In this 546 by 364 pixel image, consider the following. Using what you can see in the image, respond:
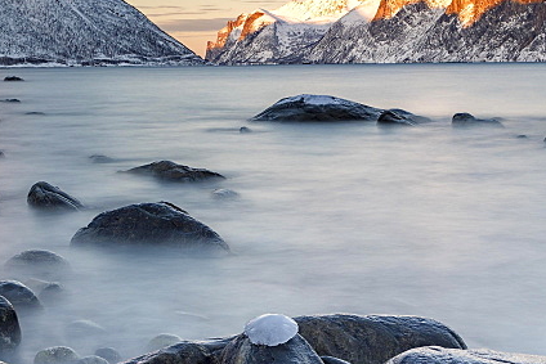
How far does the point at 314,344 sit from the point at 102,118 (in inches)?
954

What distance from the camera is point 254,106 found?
34029 millimetres

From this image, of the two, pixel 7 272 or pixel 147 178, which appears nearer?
pixel 7 272

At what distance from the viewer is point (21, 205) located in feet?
33.3

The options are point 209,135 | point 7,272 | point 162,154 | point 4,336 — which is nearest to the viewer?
point 4,336

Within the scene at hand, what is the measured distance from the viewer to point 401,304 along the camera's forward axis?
6.19 m

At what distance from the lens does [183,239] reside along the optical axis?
757cm

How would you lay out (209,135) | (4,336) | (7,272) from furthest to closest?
(209,135)
(7,272)
(4,336)

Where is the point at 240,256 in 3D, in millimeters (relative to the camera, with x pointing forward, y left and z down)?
(7640, 322, 746)

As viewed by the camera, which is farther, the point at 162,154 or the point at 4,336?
the point at 162,154

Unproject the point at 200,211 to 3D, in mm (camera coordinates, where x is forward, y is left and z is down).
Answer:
(10033, 944, 388)

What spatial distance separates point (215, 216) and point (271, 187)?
2664 millimetres

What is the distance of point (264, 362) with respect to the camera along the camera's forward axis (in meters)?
3.43

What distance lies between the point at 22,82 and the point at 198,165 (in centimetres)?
5080

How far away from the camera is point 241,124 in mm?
23782

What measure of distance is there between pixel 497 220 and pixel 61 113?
23.1 meters

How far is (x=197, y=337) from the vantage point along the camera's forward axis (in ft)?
17.6

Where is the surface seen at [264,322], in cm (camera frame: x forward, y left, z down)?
(358, 4, 66)

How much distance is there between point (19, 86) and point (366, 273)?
2051 inches

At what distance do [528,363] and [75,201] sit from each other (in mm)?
7879

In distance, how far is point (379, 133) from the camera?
19.8 meters

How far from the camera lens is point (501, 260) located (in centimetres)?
748
